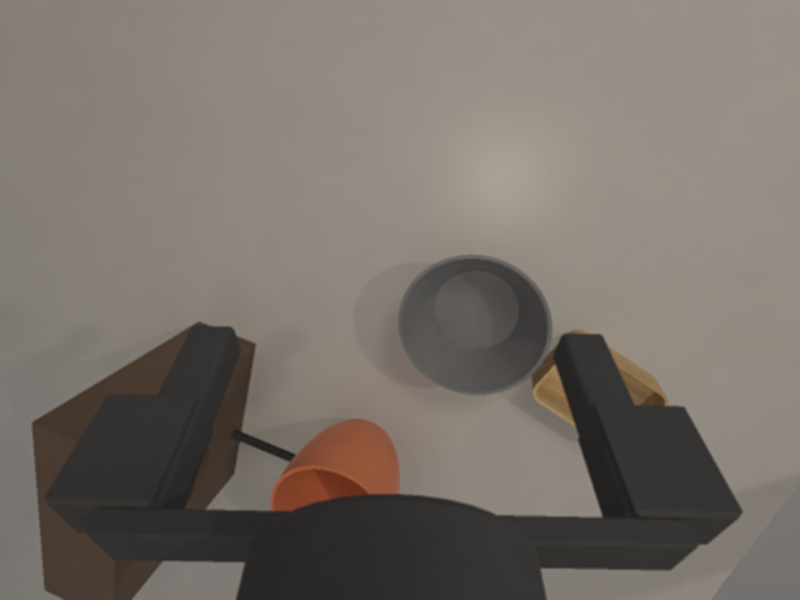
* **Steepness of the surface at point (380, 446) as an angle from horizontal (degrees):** 78
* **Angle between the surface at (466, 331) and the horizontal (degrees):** 0
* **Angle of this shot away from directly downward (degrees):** 24
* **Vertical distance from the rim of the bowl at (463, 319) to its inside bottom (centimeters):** 2.9
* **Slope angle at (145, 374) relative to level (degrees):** 90
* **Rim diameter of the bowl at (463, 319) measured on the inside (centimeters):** 8.6
